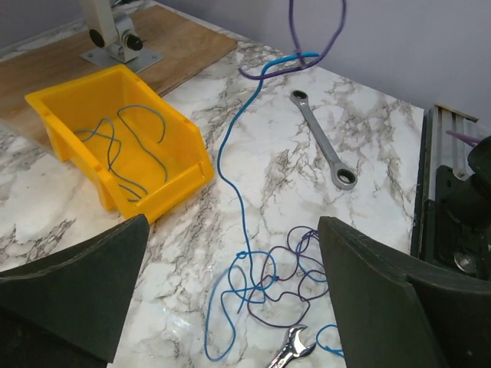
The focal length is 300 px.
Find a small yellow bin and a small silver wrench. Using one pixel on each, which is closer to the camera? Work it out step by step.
Small yellow bin: at (147, 182), depth ≈ 37.8 cm
Small silver wrench: at (345, 179), depth ≈ 45.2 cm
Depths: 37.8 < 45.2
Closer to the camera: small yellow bin
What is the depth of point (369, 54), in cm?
62.8
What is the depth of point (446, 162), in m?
0.52
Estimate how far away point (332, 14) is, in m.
0.61
